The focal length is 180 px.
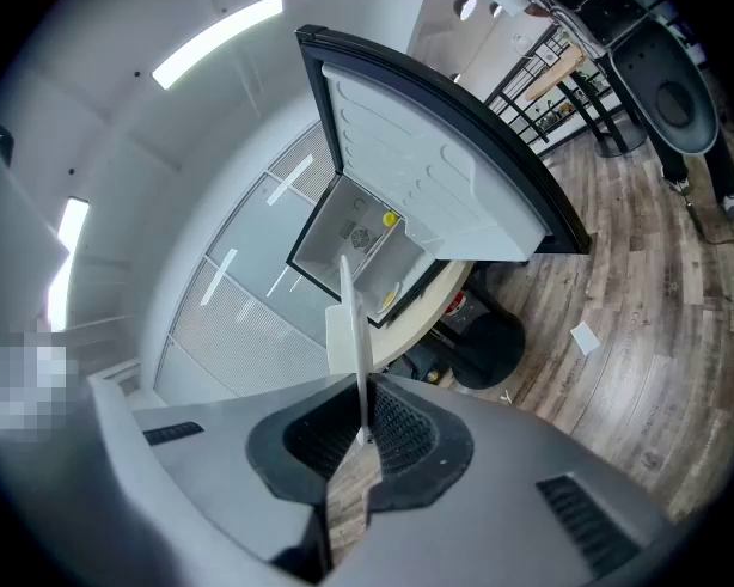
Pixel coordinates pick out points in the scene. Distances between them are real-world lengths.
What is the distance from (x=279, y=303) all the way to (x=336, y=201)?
135.2cm

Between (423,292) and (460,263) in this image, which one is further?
(423,292)

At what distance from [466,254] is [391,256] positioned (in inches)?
18.84

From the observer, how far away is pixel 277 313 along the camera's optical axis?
1671mm

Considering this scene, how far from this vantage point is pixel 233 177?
5.034 feet

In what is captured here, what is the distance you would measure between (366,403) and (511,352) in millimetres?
1157

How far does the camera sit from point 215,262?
156.7 centimetres

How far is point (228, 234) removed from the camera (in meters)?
1.569

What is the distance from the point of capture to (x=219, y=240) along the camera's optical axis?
155.7 cm

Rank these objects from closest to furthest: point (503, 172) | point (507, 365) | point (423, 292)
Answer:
point (503, 172), point (423, 292), point (507, 365)

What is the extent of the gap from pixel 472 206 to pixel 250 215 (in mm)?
2033

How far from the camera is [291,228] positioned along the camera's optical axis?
5.408ft

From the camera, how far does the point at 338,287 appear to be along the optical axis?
2.372 feet

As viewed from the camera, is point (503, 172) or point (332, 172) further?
point (332, 172)

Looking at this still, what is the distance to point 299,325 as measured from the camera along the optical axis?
1696mm

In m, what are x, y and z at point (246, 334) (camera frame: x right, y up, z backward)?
(-1.234, -0.427, -1.641)

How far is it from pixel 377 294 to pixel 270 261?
4.219ft

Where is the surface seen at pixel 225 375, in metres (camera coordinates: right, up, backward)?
(-1.585, -0.942, -1.628)

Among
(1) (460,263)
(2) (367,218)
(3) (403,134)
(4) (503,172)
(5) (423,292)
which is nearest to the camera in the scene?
(4) (503,172)

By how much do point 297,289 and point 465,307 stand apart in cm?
154.6

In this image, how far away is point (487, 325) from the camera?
112.5cm

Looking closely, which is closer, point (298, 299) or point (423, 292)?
point (423, 292)

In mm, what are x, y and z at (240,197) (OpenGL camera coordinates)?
(-1353, 1018, -1556)
